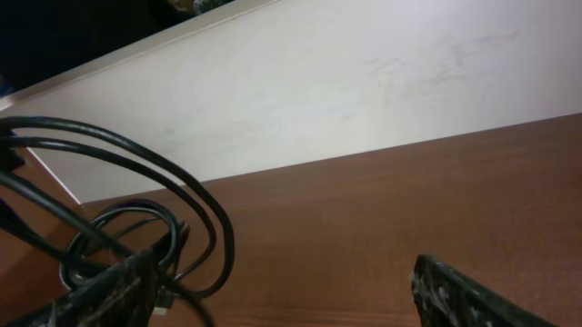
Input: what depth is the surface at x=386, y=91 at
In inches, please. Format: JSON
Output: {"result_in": 23.8}
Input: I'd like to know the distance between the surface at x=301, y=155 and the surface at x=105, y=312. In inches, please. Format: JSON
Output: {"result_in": 26.6}
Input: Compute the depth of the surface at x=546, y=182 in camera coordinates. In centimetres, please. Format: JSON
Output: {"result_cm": 46.0}
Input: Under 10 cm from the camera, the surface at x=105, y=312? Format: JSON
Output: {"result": true}
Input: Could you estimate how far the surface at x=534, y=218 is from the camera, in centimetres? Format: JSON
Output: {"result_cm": 41.7}
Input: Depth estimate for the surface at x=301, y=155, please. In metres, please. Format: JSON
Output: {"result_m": 0.738}
